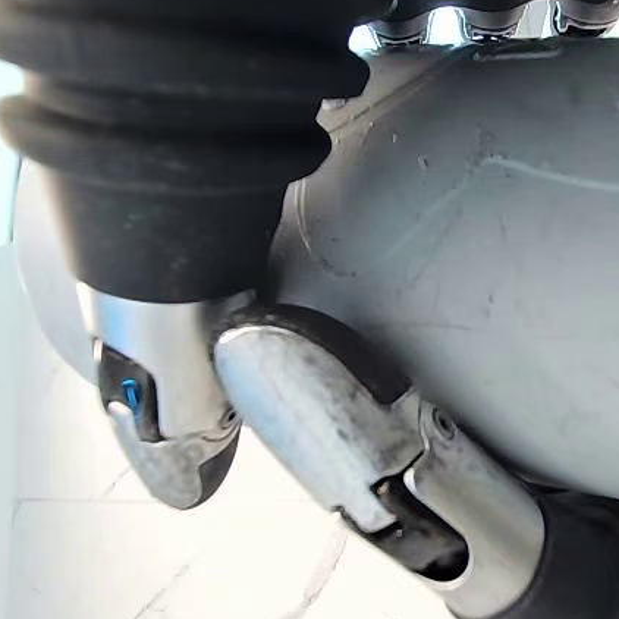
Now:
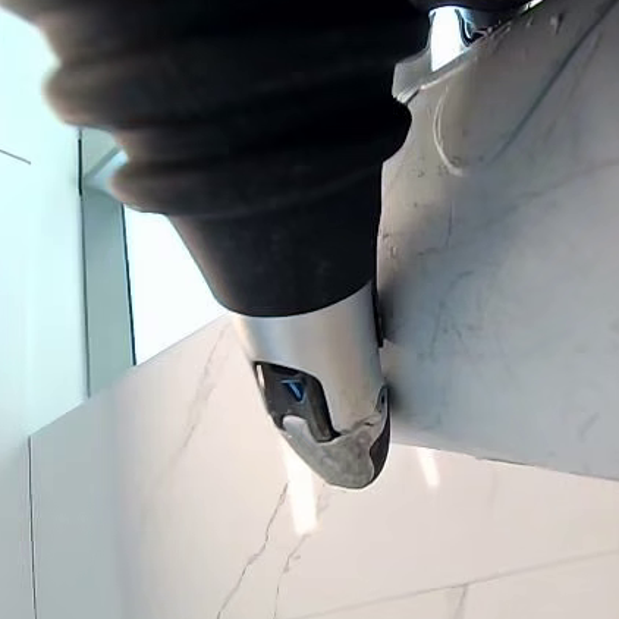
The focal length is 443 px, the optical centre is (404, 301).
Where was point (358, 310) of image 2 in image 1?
moved
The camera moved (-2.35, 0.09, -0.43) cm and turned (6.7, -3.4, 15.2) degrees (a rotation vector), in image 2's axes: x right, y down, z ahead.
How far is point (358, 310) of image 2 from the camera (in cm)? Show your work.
Same point in image 1: it moved, so can't triangulate
Estimated depth ~ 7.2 cm
